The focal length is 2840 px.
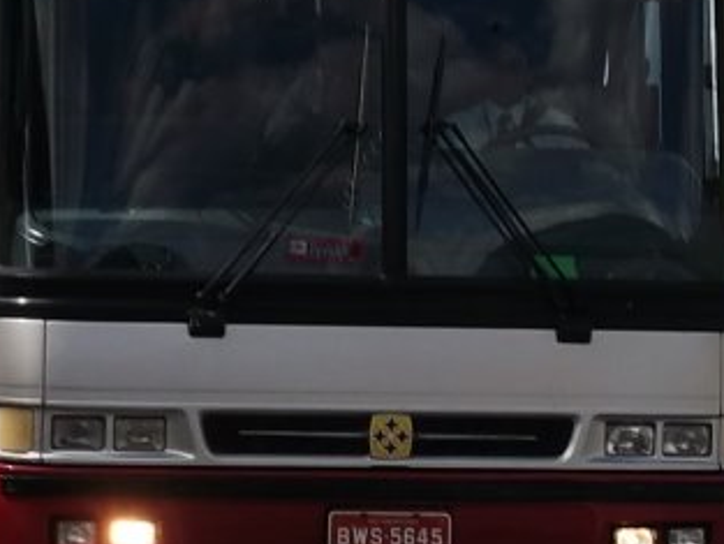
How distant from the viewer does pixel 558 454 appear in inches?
339

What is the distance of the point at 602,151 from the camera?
28.7 feet

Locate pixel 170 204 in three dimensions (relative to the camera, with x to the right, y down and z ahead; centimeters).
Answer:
(-57, -20, 850)

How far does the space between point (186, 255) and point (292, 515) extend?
830mm

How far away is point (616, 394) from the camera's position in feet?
28.4

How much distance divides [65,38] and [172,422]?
120cm

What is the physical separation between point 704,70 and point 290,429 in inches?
68.5

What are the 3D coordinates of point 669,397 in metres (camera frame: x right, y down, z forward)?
(0.94, 0.38, 8.71)

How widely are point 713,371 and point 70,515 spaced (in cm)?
201

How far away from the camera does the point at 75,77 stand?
28.1 ft

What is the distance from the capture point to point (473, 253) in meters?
8.60

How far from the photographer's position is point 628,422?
8677 mm

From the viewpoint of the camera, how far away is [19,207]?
8.52 meters

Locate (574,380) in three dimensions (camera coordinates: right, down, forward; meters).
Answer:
(0.64, 0.33, 8.63)

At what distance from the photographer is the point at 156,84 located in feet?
28.2

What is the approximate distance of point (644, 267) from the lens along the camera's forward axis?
873 centimetres

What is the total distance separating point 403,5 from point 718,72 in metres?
1.03

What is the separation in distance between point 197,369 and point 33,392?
0.49 metres
